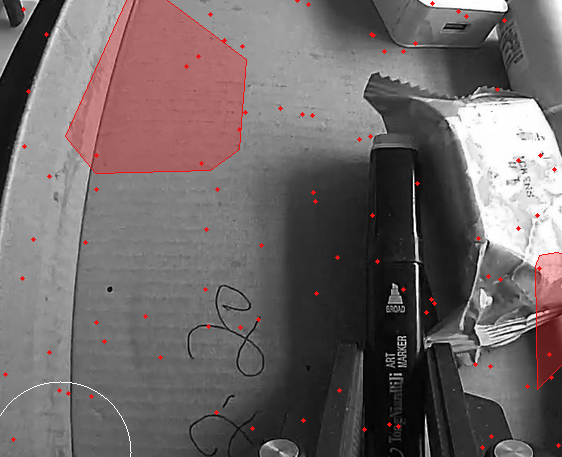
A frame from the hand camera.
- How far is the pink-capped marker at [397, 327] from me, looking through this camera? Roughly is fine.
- Approximately 11cm
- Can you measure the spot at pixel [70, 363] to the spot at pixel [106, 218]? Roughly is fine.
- Approximately 4cm
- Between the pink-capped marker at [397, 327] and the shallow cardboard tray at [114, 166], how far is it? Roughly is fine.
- Approximately 9cm
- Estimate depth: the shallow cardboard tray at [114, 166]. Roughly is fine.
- Approximately 14cm
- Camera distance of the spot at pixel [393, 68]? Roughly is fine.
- Approximately 17cm
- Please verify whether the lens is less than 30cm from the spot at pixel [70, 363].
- Yep
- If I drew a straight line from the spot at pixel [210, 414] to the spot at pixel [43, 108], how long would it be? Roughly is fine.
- Approximately 9cm
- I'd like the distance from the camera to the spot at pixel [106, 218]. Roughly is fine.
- Approximately 14cm
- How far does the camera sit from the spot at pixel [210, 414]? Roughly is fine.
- Approximately 12cm
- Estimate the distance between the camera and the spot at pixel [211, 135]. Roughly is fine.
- Approximately 15cm
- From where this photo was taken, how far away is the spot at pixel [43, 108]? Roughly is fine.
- Approximately 11cm
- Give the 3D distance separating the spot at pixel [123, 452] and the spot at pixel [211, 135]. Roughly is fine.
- Approximately 9cm
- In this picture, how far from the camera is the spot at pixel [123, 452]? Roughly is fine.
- Approximately 12cm
